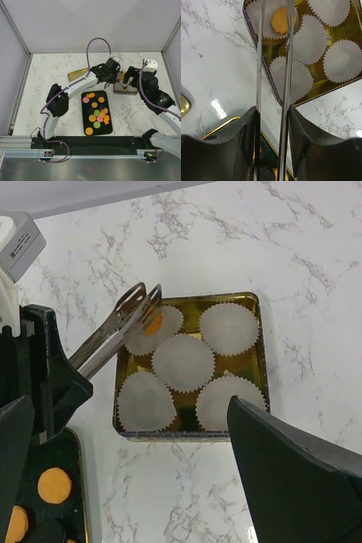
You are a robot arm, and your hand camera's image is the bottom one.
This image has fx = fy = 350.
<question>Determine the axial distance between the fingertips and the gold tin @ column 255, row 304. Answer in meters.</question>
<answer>Projected onto the approach axis, the distance from the fingertips to the gold tin @ column 255, row 304 comes to 0.241 m.</answer>
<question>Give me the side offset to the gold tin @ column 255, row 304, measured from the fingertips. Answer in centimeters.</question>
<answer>For the fingers to line up with the gold tin @ column 255, row 304, the hand should shift 15.2 cm right.</answer>
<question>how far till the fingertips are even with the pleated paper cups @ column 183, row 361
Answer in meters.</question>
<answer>Along the tool axis, the pleated paper cups @ column 183, row 361 sits beyond the tool tip by 0.191 m.</answer>
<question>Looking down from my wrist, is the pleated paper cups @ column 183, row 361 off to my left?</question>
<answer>no</answer>
